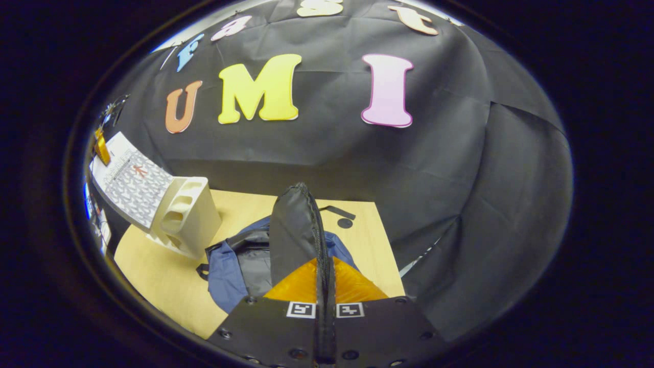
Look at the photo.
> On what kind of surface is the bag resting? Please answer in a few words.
A light wooden tabletop
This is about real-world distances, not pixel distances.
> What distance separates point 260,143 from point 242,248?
Measured point to point, point 260,143 and point 242,248 are 0.440 meters apart.
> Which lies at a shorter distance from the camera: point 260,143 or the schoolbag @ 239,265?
Looking at point 260,143 and the schoolbag @ 239,265, what sits nearer the lens is the schoolbag @ 239,265.
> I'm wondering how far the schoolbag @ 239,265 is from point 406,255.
Between point 406,255 and the schoolbag @ 239,265, the distance is 0.844 meters.
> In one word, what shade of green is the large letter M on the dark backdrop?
Yellow
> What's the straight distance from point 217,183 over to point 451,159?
The straight-line distance between point 217,183 and point 451,159 is 1.073 meters.
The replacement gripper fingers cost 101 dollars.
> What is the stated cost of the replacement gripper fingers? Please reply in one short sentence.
The replacement gripper fingers cost 101 dollars.
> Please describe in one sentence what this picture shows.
A fisheye view shows a gripper above a light wooden table holding a dark blue and black bag and a cream-coloured holder, with colourful letters mounted on a black cloth backdrop.
